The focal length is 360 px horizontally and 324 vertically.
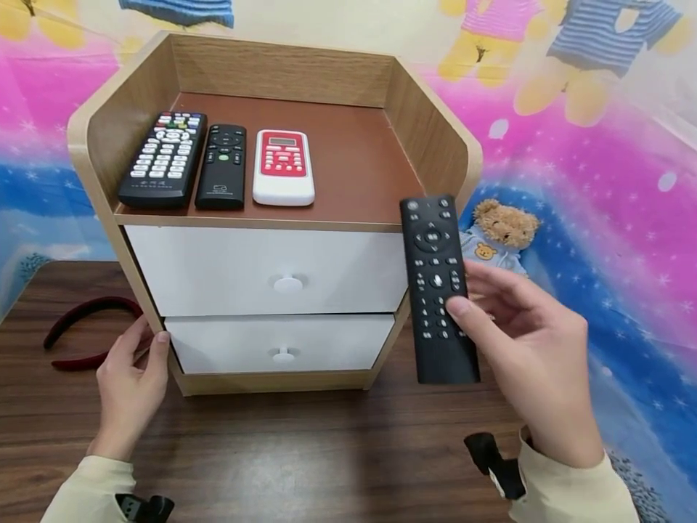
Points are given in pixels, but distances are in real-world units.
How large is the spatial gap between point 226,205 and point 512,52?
570 millimetres

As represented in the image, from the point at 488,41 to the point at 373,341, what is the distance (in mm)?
544

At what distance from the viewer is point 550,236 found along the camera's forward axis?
76.8cm

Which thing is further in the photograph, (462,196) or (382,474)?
(382,474)

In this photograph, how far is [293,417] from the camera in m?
0.57

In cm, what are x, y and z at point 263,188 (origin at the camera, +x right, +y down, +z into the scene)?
(-7.5, -7.1, 31.6)

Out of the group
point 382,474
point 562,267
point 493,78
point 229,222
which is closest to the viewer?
point 229,222

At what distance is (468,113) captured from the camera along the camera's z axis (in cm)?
65.8

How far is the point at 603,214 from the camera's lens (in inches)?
24.70

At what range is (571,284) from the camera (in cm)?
67.6

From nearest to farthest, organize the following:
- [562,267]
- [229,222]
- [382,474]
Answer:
[229,222] → [382,474] → [562,267]

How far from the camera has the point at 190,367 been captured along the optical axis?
19.08 inches

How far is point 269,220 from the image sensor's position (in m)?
0.31

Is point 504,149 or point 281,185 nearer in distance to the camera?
point 281,185

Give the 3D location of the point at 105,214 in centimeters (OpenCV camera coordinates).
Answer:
(-18.7, -4.0, 27.0)

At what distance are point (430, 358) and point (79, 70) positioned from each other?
0.63 meters

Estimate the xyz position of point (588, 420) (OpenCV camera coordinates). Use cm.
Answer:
(15.5, 11.5, 24.4)

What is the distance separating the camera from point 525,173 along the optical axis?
78.0cm

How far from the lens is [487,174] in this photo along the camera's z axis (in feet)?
2.51

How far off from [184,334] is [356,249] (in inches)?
9.56

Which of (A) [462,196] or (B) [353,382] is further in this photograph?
(B) [353,382]

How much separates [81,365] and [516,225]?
0.84m

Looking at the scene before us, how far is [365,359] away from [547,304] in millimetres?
322
